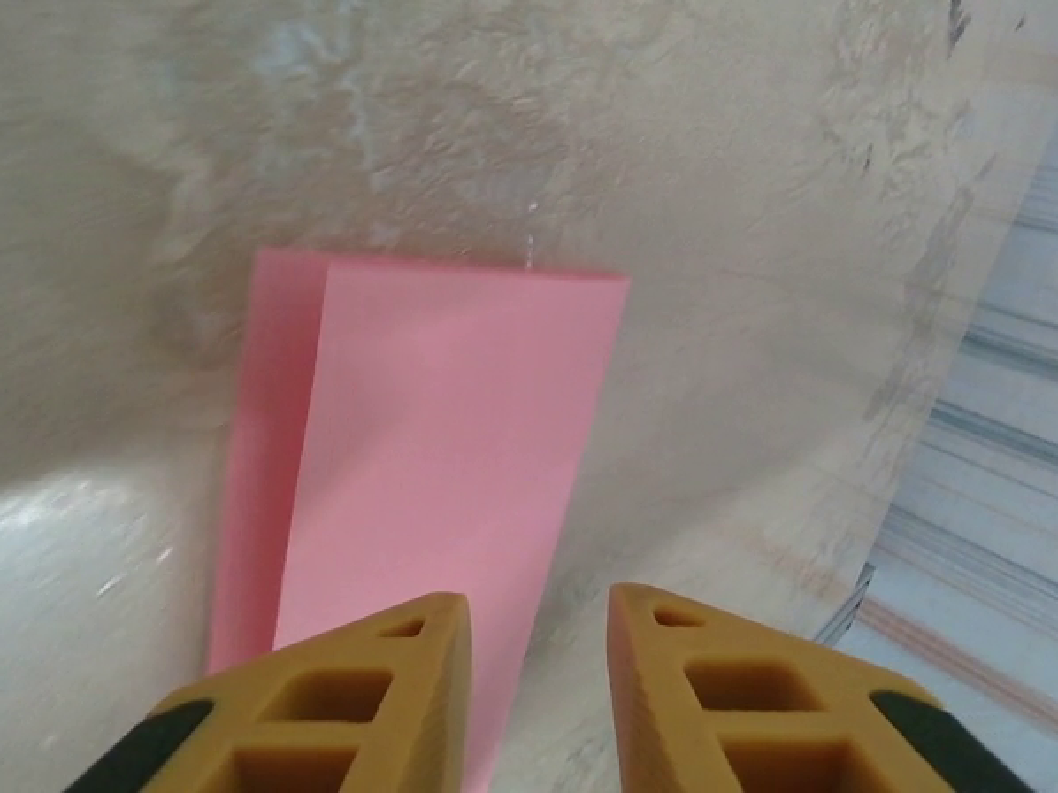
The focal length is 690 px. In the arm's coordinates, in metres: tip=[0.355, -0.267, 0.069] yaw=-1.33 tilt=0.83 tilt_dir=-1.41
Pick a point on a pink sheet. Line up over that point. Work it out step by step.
Pink sheet: pixel (446, 384)
Going straight down, the gripper lands at: (340, 470)
Error right in the picture ~ 0.024 m
Error up in the picture ~ 0.007 m
Picture right, in the arm's axes = (cos(yaw), sin(yaw)) = (cos(-1.33), sin(-1.33)) = (0.238, -0.971)
Picture up, in the arm's axes = (-sin(yaw), cos(yaw)) = (0.971, 0.238)
Move = error right * picture right + error up * picture up = 0.024 * (0.238, -0.971) + 0.007 * (0.971, 0.238) = (0.013, -0.022) m
Goal = tip + move = (0.355, -0.267) + (0.013, -0.022) = (0.368, -0.289) m
Distance to move = sqrt(0.013**2 + (-0.022)**2) = 0.026 m
Lined up to begin with (within 0.02 m)? 0.026 >= 0.02, so no
